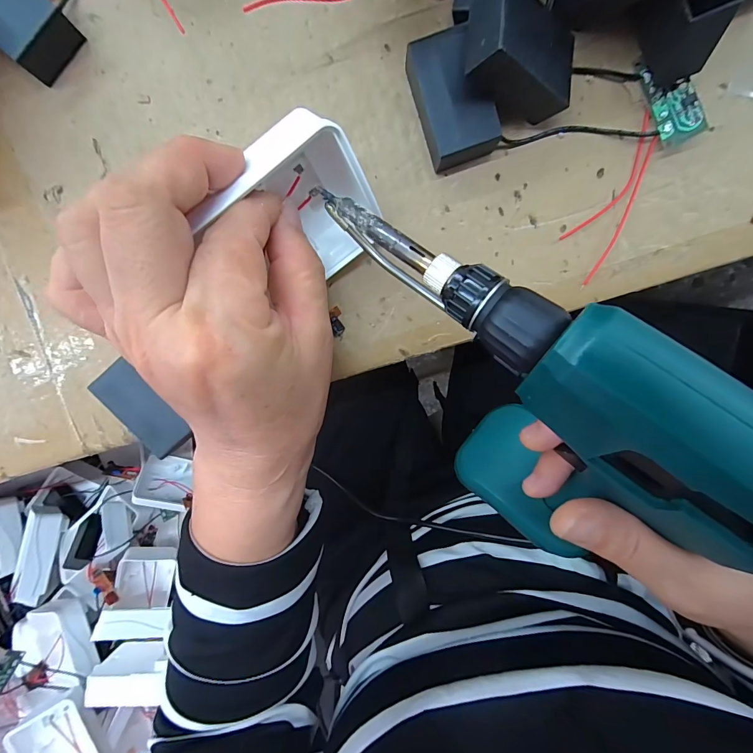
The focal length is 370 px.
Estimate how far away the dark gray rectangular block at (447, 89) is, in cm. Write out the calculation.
Edge pixels: (432, 34), (470, 161)
Real size ≈ 6.0 cm
Size in the image = sqrt((470 - 432)^2 + (161 - 34)^2) = 133 px
Distance = focal length * real size / size in the image = 370 * 6.0 / 133 = 16.7 cm
